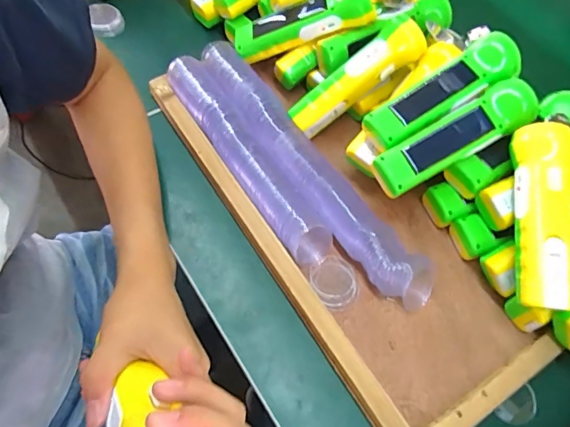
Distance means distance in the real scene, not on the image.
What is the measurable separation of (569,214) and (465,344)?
16.0 centimetres

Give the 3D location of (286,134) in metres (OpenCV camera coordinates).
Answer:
(0.001, -0.084, 0.476)

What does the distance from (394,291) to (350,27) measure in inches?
11.54

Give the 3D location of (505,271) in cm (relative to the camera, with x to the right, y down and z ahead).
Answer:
(20.6, 5.4, 42.0)

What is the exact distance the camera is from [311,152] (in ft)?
1.54

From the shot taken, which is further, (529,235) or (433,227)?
(433,227)

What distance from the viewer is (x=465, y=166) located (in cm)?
44.5

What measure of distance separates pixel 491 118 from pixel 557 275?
6.17 inches

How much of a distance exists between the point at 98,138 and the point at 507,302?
0.43 meters

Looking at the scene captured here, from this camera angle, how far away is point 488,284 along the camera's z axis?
0.46m

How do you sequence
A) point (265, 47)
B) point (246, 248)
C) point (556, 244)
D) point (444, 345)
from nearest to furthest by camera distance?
point (556, 244) < point (444, 345) < point (246, 248) < point (265, 47)

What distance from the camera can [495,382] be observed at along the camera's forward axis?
0.40 meters

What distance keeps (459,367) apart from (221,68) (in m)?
0.41

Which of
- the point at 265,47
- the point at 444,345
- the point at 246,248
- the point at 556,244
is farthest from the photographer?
the point at 265,47

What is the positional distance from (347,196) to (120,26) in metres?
0.39

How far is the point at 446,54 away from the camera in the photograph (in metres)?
0.48

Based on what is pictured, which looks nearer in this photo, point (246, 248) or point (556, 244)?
point (556, 244)

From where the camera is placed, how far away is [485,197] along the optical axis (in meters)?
0.43

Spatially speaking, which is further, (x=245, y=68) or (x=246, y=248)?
(x=245, y=68)

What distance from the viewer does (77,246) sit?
0.57 meters

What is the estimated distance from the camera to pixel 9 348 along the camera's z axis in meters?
0.41

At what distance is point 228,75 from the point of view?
52.2 centimetres

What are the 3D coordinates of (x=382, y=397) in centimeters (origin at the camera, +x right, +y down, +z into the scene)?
(8.3, 15.7, 38.1)
